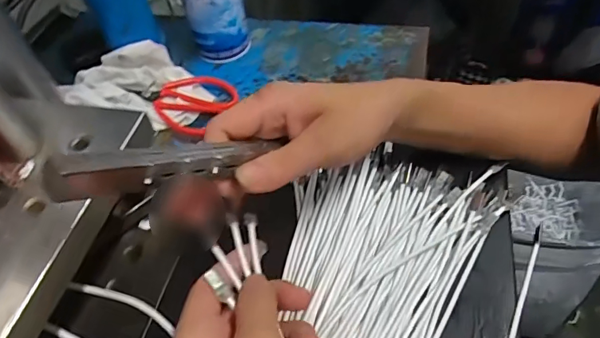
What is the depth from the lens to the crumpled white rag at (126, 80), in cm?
47.3
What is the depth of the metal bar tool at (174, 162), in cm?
25.2
